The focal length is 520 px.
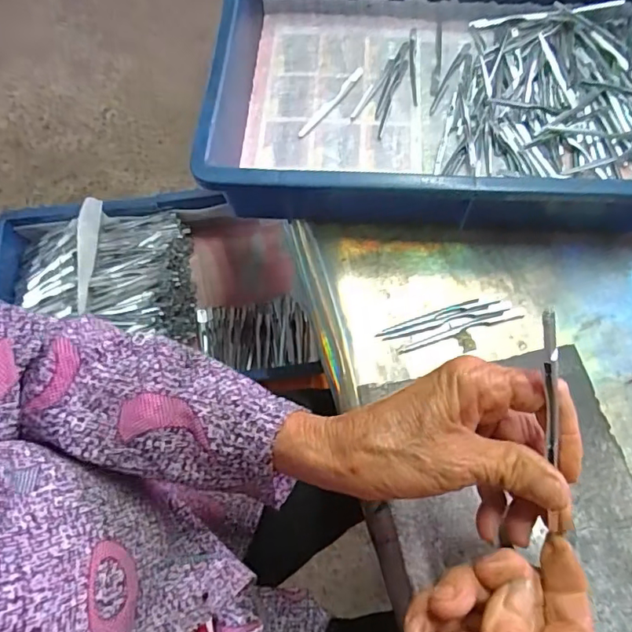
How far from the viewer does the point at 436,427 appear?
22.1 centimetres

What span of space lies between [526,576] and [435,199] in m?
0.27

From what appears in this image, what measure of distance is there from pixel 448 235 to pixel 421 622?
31.3 cm

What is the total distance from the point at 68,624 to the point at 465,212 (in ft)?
1.18

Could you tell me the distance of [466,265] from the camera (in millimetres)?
445

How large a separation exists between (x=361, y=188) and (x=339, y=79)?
19.6 cm

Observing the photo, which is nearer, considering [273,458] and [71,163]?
[273,458]

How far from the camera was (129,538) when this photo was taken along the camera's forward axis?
0.877ft

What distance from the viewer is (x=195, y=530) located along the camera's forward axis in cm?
32.9

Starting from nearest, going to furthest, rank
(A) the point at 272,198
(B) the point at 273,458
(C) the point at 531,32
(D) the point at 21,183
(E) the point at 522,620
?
1. (E) the point at 522,620
2. (B) the point at 273,458
3. (A) the point at 272,198
4. (C) the point at 531,32
5. (D) the point at 21,183

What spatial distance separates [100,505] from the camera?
0.26 metres

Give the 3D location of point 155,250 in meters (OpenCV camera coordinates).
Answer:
(-0.214, -0.090, 0.734)

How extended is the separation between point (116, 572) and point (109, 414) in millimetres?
75

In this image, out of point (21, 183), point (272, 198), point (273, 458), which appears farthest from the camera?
point (21, 183)

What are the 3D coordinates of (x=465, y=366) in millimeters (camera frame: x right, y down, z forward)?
(67, 22, 227)

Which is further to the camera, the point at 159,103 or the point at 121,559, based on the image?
the point at 159,103

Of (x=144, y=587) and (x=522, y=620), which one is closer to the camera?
(x=522, y=620)

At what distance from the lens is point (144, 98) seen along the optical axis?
1.38 m

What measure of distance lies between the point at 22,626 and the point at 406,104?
0.49 m

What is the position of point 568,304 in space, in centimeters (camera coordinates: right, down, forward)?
(21.3, -1.0, 42.4)

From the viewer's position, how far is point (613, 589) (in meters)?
0.29

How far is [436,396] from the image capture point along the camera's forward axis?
22.5 centimetres

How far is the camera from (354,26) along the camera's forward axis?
1.853 ft
